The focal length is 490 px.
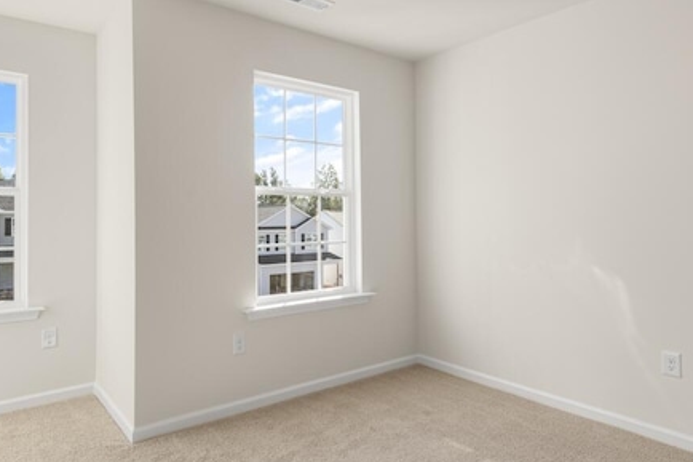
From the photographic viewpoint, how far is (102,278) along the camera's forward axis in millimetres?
3227

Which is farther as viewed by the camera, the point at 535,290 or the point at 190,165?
the point at 535,290

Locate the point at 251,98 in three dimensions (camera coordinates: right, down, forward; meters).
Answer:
(-0.62, -0.87, 3.14)

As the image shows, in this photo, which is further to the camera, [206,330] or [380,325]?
[380,325]

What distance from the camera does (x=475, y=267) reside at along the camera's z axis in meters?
3.78

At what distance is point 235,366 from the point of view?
3.09m

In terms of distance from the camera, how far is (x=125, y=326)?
2803mm

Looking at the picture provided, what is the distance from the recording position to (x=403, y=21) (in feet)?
10.9

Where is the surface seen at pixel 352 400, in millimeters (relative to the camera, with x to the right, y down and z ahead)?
(28, 1126, 3347)

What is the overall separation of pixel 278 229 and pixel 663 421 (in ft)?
8.24

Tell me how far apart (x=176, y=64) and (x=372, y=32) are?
146 cm

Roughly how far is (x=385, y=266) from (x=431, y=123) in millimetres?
1218

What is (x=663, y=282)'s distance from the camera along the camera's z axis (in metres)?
2.83

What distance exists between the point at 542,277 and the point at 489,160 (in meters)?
0.90

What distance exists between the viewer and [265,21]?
3.21m

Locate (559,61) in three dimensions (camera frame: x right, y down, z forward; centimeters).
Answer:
(135, -108, 321)

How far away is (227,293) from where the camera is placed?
10.0 feet

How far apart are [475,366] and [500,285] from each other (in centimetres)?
67

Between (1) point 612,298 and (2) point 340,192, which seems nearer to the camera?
(1) point 612,298

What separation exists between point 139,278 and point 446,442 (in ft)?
6.27

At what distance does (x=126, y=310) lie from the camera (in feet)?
9.10
